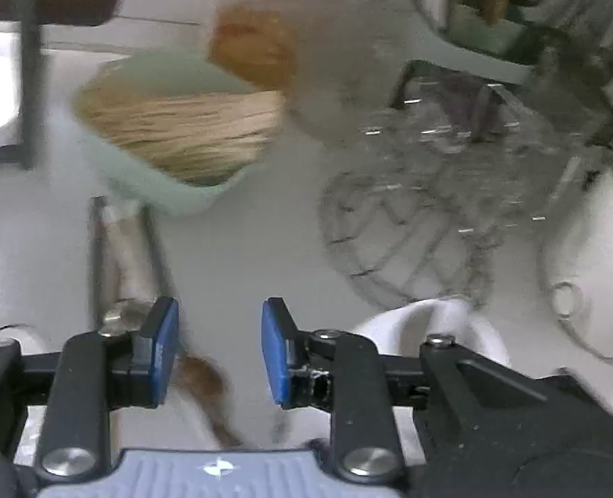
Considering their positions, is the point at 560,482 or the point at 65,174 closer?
the point at 560,482

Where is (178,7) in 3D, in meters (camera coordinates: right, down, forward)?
(-0.120, -0.236, 0.449)

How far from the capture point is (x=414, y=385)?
0.328ft

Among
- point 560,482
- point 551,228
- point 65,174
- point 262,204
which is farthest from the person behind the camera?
point 551,228

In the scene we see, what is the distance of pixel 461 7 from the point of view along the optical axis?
455 millimetres

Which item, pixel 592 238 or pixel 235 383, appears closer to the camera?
pixel 235 383

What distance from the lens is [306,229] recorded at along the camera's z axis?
1.364 feet

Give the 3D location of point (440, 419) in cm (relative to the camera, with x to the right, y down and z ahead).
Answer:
(2.4, 2.9, 8.3)

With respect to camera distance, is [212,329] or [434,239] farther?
[434,239]

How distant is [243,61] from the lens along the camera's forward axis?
40.5 centimetres

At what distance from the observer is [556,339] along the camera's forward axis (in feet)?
1.476

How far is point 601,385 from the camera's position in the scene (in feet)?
1.434

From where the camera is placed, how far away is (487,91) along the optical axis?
14.36 inches

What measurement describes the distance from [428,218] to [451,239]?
3.0cm

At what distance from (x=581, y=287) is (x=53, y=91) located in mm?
521

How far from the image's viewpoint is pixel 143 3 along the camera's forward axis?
0.433 m

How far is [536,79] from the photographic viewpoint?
0.467 meters

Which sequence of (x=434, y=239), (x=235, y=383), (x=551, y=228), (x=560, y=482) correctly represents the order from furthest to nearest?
(x=551, y=228)
(x=434, y=239)
(x=235, y=383)
(x=560, y=482)

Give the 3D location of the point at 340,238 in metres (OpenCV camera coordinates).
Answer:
(0.028, -0.009, 0.422)

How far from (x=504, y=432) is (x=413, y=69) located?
1.411 ft

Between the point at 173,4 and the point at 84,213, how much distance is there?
238mm

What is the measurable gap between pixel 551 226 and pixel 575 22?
9.76 inches

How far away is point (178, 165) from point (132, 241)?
6.2 cm
